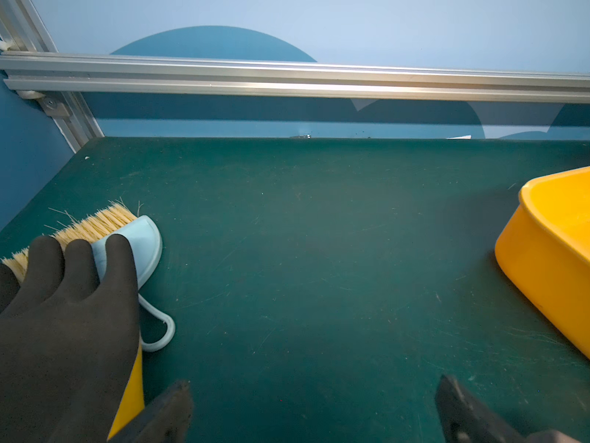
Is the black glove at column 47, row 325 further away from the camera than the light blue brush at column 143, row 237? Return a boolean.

False

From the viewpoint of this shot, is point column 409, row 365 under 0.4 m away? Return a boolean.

True

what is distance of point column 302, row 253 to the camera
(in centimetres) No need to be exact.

22 cm.

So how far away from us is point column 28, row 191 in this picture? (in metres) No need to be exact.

0.32 m.

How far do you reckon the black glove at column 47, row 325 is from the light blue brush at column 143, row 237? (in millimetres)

83 mm.

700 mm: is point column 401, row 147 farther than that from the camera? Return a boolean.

False

